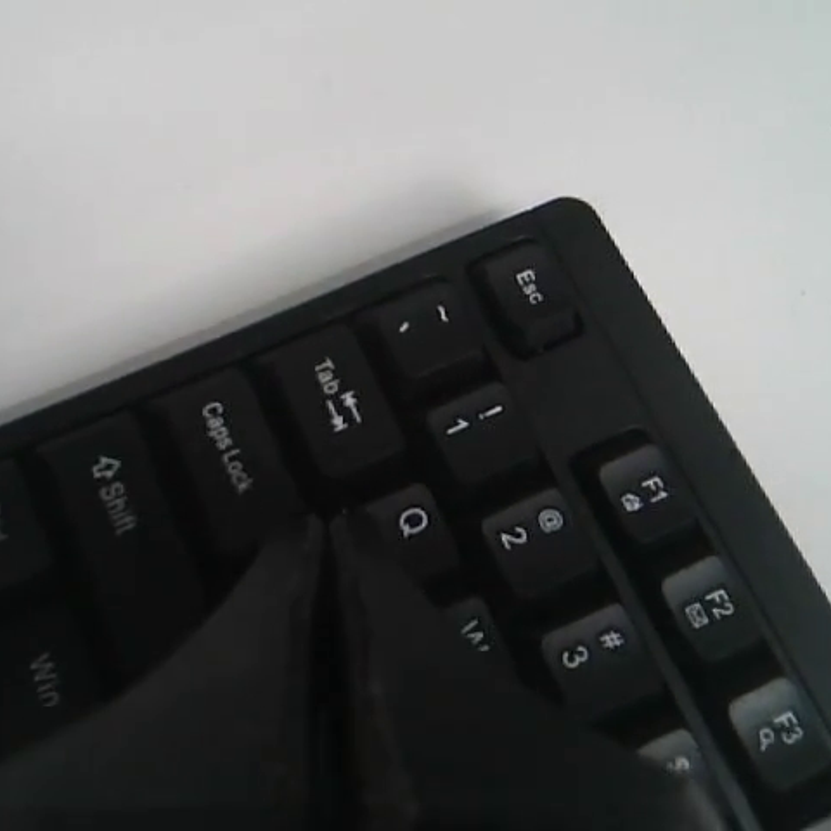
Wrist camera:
how much left or right till im lined up with the keyboard located at 490,397
2.7 cm right, more or less.
Gripper-frame vertical error to the keyboard located at 490,397?
That's 2.3 cm up, gripper frame.
Distance the end effector must still advance to draw even with the keyboard located at 490,397?
2.6 cm.
